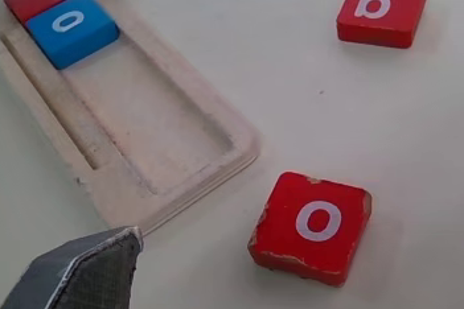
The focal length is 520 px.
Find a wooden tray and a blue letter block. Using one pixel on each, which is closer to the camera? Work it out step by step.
Wooden tray: at (147, 136), depth ≈ 20.2 cm
Blue letter block: at (74, 28), depth ≈ 23.2 cm
Comparison: 20.2 < 23.2
Closer to the camera: wooden tray
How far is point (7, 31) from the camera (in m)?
0.247
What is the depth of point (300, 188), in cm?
16.5
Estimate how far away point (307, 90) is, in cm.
20.4
